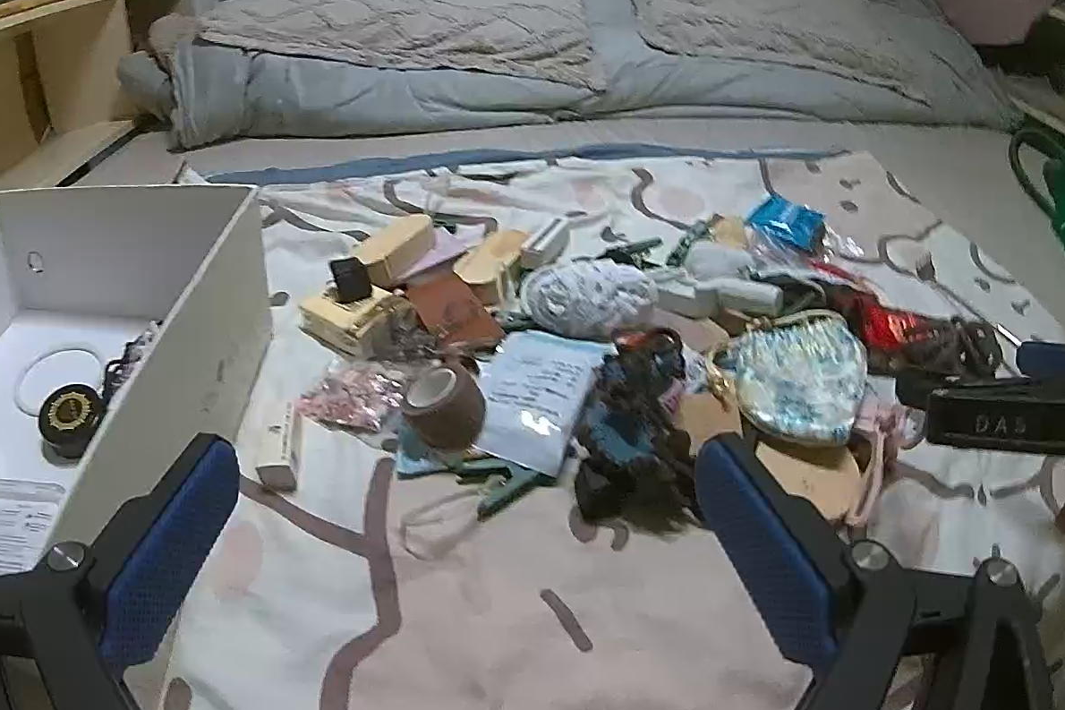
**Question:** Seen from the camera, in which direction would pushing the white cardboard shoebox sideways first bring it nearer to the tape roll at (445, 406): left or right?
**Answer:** right

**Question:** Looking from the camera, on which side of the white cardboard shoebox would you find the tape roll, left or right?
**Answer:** right

